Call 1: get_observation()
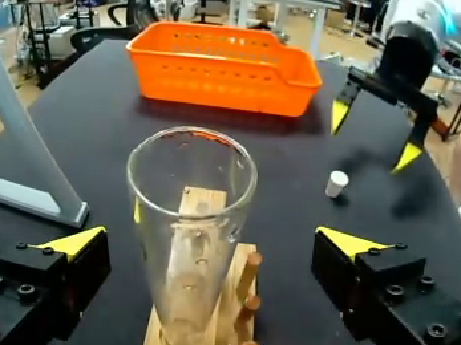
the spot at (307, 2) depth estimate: 142 centimeters
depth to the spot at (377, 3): 328 centimeters
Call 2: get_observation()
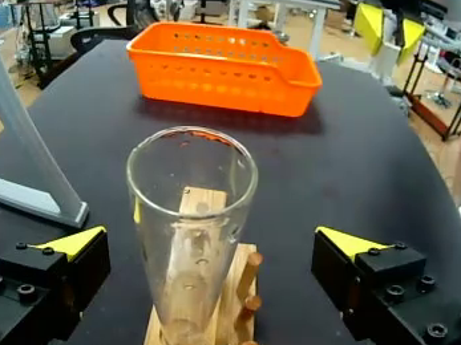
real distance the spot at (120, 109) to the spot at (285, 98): 25 centimeters
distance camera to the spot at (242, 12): 156 centimeters
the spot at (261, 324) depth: 21 centimeters
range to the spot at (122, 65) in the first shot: 51 centimeters
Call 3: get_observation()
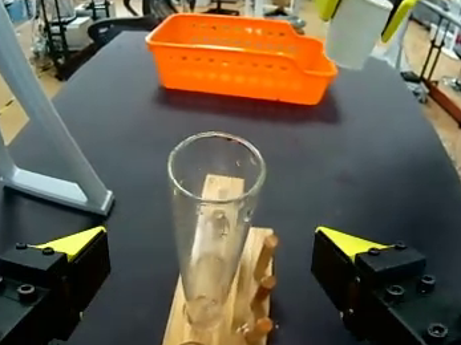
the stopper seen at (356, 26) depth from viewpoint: 8 centimeters
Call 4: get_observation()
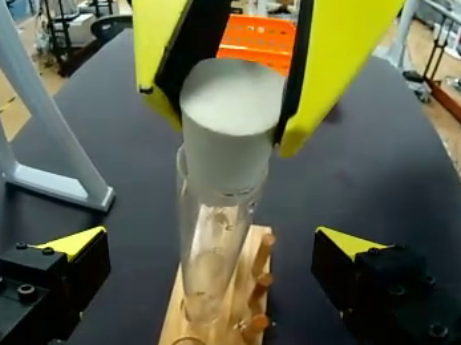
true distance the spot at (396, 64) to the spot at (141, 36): 258 centimeters
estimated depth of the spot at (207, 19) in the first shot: 308 centimeters
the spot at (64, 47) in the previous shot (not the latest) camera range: 172 centimeters
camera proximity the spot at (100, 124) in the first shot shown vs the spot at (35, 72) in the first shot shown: the spot at (100, 124) in the first shot shown
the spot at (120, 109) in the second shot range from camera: 40 centimeters
